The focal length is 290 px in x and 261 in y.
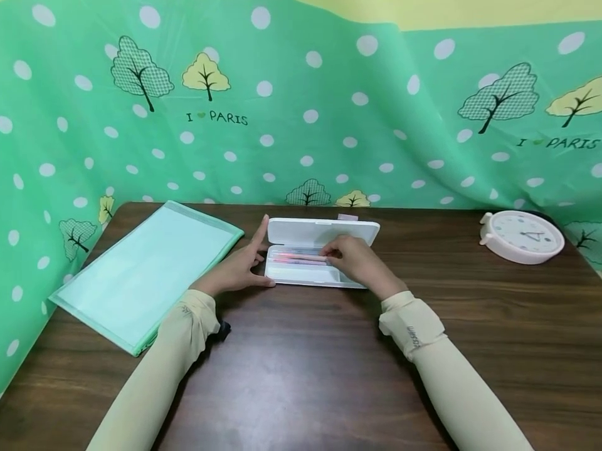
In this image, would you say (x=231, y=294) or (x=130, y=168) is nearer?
(x=231, y=294)

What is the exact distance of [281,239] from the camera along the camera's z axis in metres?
0.595

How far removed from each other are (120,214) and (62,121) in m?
0.271

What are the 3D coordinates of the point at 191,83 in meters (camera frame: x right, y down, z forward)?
(-0.179, -0.262, 0.464)

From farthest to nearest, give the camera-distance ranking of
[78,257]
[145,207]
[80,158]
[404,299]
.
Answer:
[145,207]
[78,257]
[80,158]
[404,299]

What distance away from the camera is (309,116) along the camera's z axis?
0.519m

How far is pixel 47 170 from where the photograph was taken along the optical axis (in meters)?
0.459

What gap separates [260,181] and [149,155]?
0.243m

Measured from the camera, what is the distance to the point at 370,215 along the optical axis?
727 mm

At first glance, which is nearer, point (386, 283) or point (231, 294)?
point (386, 283)

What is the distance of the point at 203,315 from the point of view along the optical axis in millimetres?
415

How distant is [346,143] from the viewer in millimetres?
568

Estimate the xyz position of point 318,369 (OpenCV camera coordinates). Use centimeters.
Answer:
(2.6, 24.6, 45.6)

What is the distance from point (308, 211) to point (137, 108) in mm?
419

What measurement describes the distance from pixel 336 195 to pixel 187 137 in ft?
1.145

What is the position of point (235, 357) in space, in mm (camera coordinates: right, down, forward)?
(-105, 234, 457)

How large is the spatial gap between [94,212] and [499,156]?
827mm

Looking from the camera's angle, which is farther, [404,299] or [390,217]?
[390,217]

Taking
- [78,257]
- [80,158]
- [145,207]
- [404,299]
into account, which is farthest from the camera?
[145,207]

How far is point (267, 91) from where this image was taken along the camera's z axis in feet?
1.575

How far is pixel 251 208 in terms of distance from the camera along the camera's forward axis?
71.0 centimetres

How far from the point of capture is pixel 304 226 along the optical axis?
22.68 inches

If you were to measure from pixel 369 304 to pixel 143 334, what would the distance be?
0.395 metres
